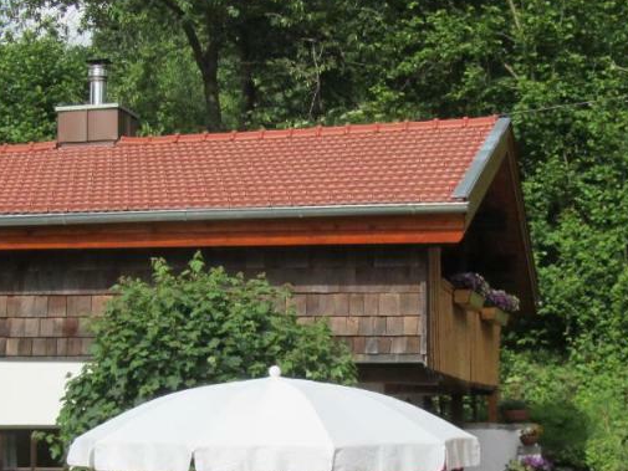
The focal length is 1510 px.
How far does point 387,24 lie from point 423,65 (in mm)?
1058

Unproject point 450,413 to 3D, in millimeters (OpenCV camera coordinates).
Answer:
(1827, 2375, 20060)

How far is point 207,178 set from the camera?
1602 centimetres

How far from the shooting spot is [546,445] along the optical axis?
22352 mm

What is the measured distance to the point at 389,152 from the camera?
1617 cm

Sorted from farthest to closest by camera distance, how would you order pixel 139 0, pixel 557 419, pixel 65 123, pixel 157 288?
1. pixel 139 0
2. pixel 557 419
3. pixel 65 123
4. pixel 157 288

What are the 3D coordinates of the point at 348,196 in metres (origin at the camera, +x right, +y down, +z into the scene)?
(0.33, -0.36, 14.35)

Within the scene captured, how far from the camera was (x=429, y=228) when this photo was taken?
46.2 feet

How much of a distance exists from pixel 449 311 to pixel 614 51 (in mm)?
13730

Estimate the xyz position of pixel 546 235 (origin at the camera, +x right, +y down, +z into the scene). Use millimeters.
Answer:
(4160, 6, 27082)

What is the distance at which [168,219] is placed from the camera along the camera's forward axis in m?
14.6

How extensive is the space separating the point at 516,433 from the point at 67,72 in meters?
16.6

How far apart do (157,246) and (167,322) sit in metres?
3.64

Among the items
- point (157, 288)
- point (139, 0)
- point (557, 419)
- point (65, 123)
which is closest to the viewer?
point (157, 288)

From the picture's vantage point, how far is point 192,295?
37.9ft

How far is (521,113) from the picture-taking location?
27723mm

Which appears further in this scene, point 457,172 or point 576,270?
point 576,270

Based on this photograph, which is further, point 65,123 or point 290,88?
point 290,88

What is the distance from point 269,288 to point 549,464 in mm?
7630

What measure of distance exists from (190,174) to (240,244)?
198 centimetres

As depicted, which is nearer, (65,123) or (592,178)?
(65,123)

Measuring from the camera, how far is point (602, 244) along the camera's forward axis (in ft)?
86.4

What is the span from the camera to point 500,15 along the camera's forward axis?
93.9 feet
